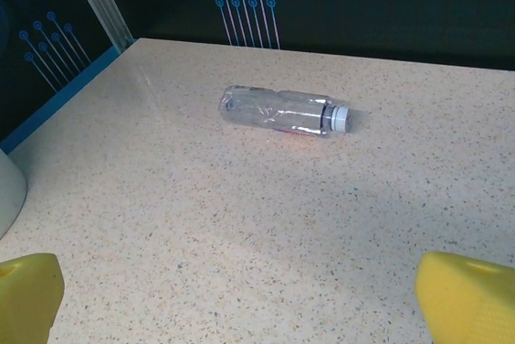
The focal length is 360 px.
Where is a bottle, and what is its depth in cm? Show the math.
Location: (287, 111)
Edges: (220, 101), (349, 120)
Apparent span = √((349 - 220)² + (120 - 101)²) = 130 px
Real span ≈ 18.4 cm
Depth = focal length · real span / apparent span = 360 · 18.4 / 130 = 51.0 cm
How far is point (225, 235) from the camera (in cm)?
41.8
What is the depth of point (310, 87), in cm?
56.2
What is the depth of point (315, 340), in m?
0.318
